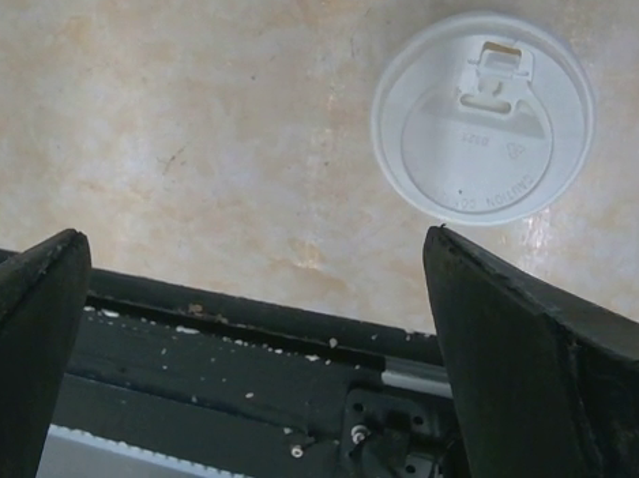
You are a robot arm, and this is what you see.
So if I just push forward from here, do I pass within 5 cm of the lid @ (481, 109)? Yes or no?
no
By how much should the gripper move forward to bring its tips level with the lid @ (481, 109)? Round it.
about 0.09 m
